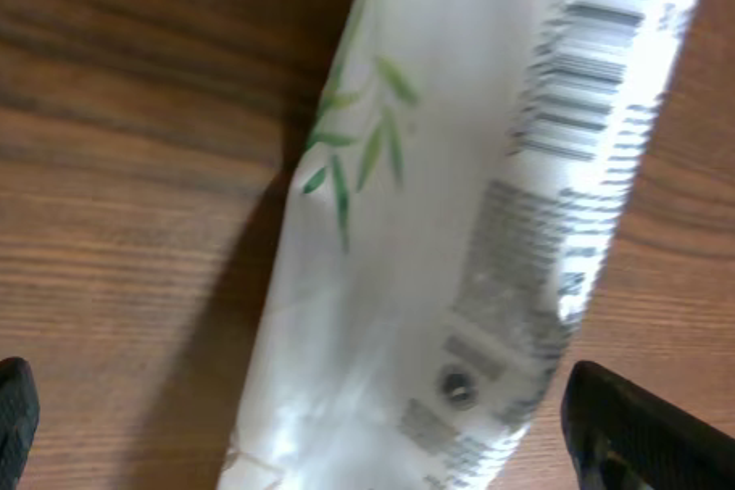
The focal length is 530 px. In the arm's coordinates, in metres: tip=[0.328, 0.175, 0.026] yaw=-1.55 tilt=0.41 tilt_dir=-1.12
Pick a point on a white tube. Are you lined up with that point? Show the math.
White tube: pixel (521, 13)
Going straight down, the gripper lands at: (256, 333)
Offset right in the image: about 0.027 m
Offset up in the image: about 0.064 m
Image right, in the arm's axes = (cos(yaw), sin(yaw)) = (cos(-1.55), sin(-1.55)) = (0.021, -1.000)
Image up, in the arm's axes = (-sin(yaw), cos(yaw)) = (1.000, 0.021)
Move = offset right * image right + offset up * image up = 0.027 * (0.021, -1.000) + 0.064 * (1.000, 0.021) = (0.065, -0.026) m
New position = tip + move = (0.328, 0.175) + (0.065, -0.026) = (0.393, 0.149) m
Length of the move = sqrt(0.065^2 + (-0.026)^2) = 0.070 m
Lined up (within 0.02 m)? 0.070 >= 0.02, so no
